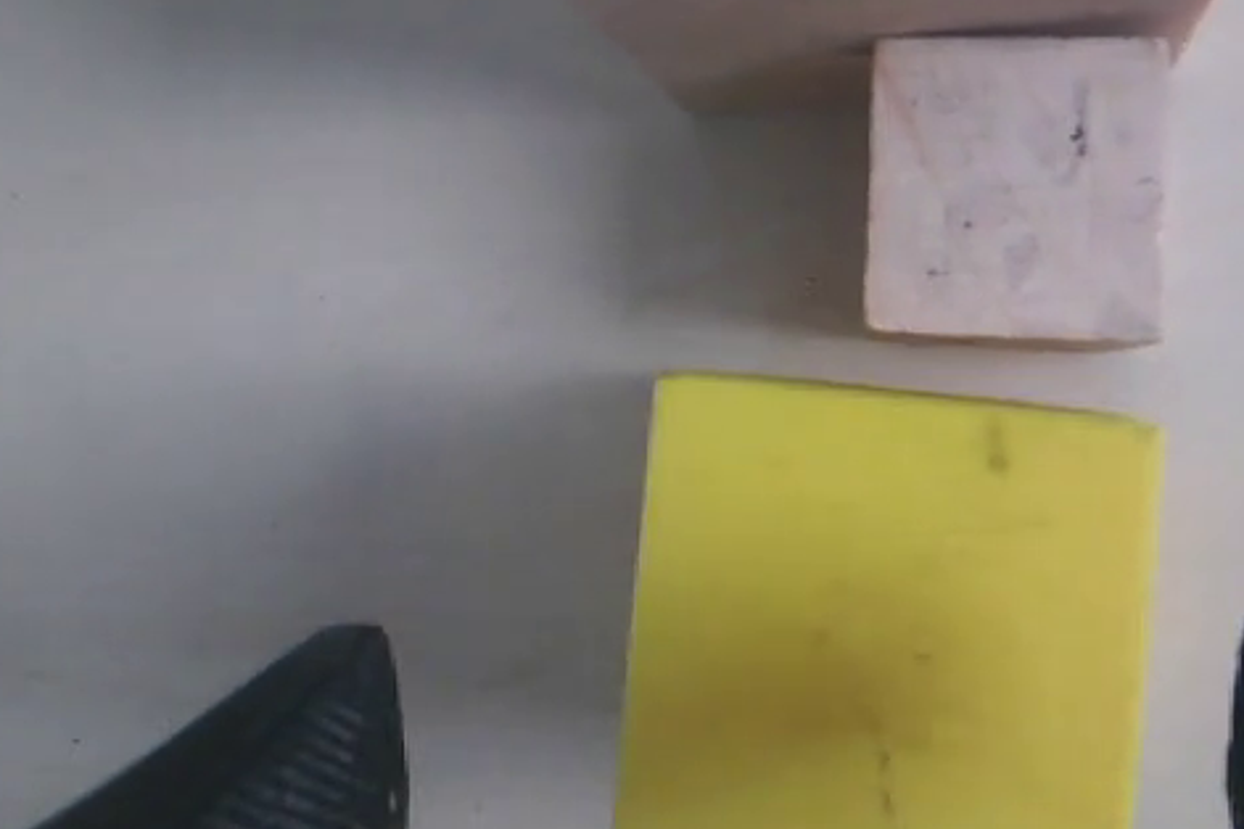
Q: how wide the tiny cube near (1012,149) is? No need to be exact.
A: Close to 4 centimeters.
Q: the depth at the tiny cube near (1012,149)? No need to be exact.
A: Maybe 17 centimeters.
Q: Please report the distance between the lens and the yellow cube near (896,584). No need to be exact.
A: 15 centimeters from the camera.
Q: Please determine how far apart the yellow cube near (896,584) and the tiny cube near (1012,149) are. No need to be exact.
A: It's about 6 centimeters.
